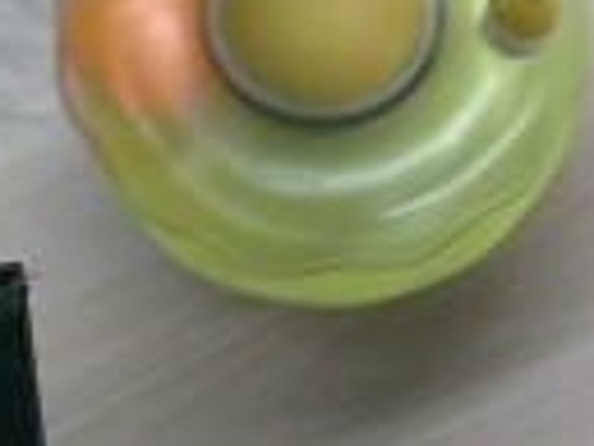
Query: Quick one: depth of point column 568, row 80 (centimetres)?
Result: 15.9
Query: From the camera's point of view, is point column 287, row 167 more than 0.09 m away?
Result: Yes.
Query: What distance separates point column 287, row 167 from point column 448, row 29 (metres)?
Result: 0.033
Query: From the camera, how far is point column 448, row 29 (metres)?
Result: 0.157
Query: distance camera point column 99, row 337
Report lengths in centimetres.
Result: 20.7
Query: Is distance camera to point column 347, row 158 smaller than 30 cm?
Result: Yes.
